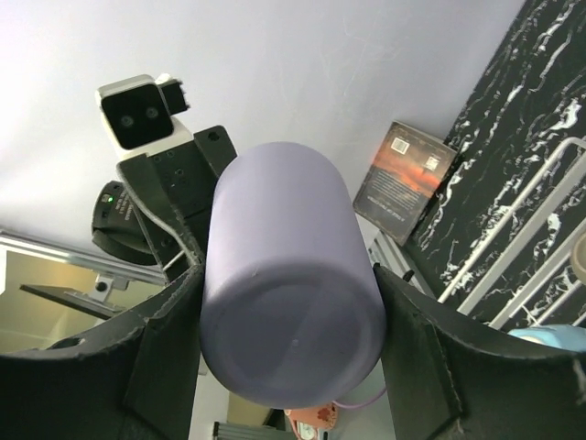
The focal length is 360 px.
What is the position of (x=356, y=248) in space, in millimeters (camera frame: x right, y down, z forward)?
(19, 8, 116)

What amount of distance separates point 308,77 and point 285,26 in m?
0.095

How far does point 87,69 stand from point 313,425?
851 millimetres

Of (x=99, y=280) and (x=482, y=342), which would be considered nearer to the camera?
(x=482, y=342)

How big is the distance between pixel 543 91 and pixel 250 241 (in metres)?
0.570

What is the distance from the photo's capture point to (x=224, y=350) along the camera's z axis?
0.352 feet

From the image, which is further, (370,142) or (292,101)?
(370,142)

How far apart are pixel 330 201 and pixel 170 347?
7.3 centimetres

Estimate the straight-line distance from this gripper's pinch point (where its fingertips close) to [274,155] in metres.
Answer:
0.050

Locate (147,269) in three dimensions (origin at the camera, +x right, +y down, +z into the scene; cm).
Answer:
(-34.7, 10.7, 83.4)

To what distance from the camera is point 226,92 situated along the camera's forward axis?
2.214 ft

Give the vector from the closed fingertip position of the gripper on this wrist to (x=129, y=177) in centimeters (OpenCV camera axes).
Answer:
(-10.4, -4.9, 7.7)

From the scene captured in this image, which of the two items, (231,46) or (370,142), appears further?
(370,142)

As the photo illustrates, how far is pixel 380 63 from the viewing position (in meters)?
0.664

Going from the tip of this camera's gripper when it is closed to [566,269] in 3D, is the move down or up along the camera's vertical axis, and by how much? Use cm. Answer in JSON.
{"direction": "down", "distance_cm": 3.3}

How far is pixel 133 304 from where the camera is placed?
0.881 m

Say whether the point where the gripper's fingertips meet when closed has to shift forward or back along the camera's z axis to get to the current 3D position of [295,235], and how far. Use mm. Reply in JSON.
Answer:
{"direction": "back", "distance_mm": 41}

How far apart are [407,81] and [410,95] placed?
0.028m

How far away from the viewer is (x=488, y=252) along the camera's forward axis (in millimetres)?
515

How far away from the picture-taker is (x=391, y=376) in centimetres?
11.2

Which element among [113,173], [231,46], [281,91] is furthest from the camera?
[113,173]

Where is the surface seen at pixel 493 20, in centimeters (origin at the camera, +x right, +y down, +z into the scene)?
(35.3, -36.4, 63.4)

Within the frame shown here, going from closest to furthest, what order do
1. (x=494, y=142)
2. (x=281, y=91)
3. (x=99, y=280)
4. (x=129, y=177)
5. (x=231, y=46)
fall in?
(x=129, y=177), (x=494, y=142), (x=231, y=46), (x=281, y=91), (x=99, y=280)

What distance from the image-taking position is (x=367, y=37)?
64.1 cm

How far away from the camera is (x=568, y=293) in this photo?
390mm

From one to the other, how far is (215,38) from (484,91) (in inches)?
19.11

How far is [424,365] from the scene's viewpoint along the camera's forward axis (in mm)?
83
